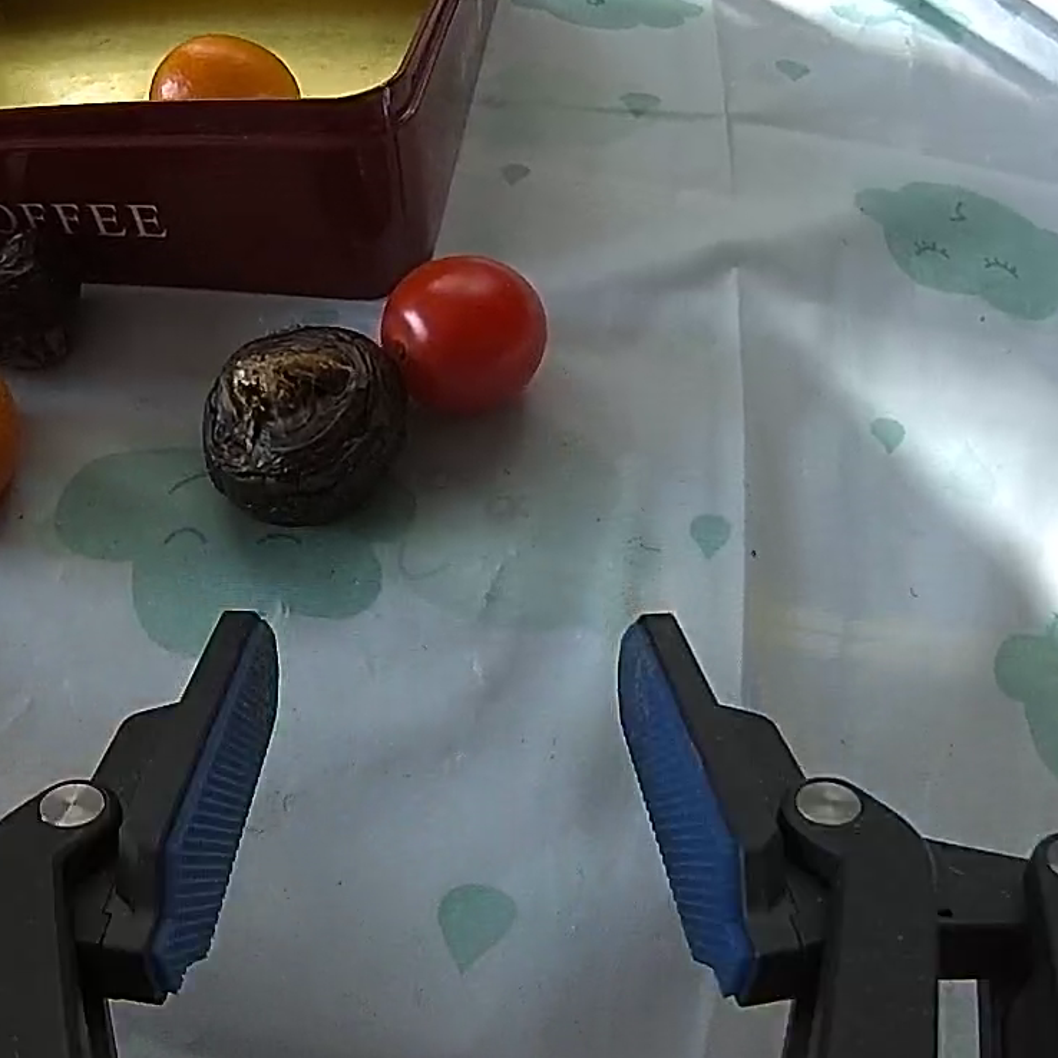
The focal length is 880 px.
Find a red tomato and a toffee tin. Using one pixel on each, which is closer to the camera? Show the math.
Red tomato: at (466, 333), depth ≈ 15.6 cm
Toffee tin: at (108, 218), depth ≈ 18.4 cm
Depths: 15.6 < 18.4
Closer: red tomato
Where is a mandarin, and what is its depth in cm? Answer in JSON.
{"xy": [225, 68], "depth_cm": 20.4}
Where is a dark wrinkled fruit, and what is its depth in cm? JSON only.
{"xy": [304, 423], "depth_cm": 14.7}
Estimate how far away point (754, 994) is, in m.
0.061
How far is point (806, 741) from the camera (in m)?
0.129
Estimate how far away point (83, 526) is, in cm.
16.1
